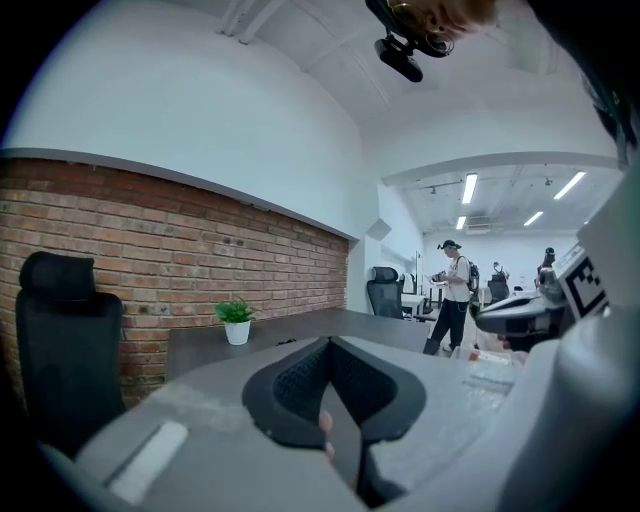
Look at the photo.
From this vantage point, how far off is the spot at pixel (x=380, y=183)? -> In camera coordinates, the spot at pixel (x=380, y=183) has a depth of 56.6 inches.
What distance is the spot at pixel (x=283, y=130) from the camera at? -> As far as I can tell, the spot at pixel (x=283, y=130) is 31.1 inches from the camera.
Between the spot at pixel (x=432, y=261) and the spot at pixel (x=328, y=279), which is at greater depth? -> Comparing the spot at pixel (x=432, y=261) with the spot at pixel (x=328, y=279), the object at greater depth is the spot at pixel (x=432, y=261).
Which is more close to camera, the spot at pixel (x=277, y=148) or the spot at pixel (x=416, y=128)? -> Between the spot at pixel (x=277, y=148) and the spot at pixel (x=416, y=128), the one that comes first in depth is the spot at pixel (x=277, y=148).
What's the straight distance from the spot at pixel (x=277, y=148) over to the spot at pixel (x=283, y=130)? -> The 3D distance between the spot at pixel (x=277, y=148) and the spot at pixel (x=283, y=130) comes to 6.9 inches.
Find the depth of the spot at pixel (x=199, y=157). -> In camera coordinates, the spot at pixel (x=199, y=157) has a depth of 18.4 inches.
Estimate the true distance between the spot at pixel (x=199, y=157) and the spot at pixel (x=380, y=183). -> The spot at pixel (x=199, y=157) and the spot at pixel (x=380, y=183) are 60.5 inches apart.
